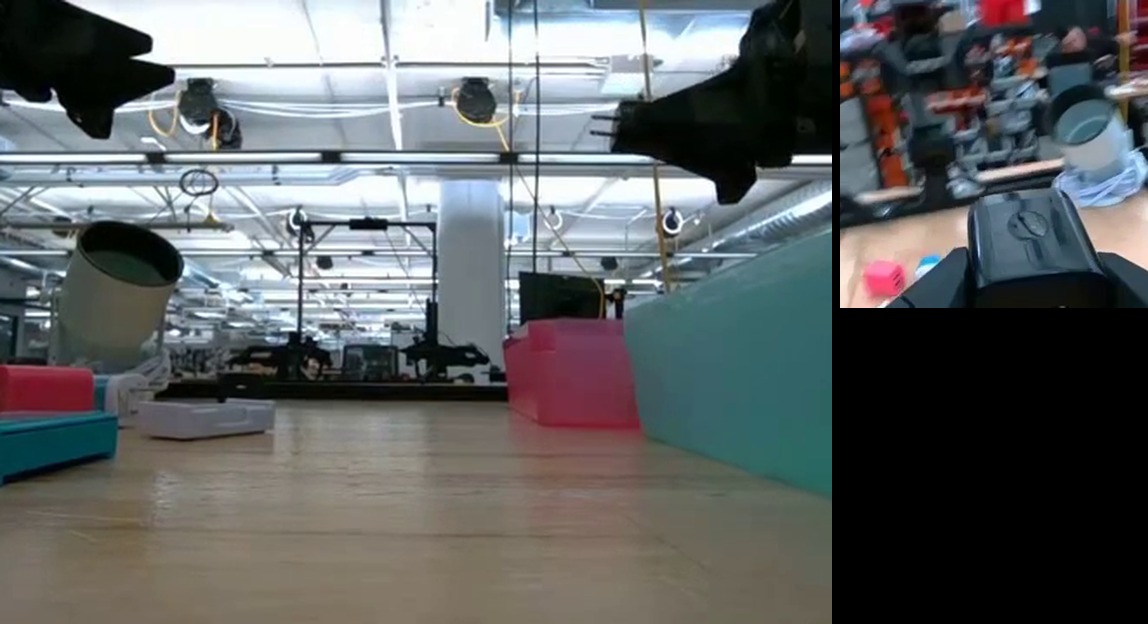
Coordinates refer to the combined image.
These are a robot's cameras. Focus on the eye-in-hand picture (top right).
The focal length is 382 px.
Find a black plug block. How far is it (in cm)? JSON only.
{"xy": [1031, 283], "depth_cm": 8.5}
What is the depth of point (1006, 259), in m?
0.090
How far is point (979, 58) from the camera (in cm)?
48.7
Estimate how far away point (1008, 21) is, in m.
2.098
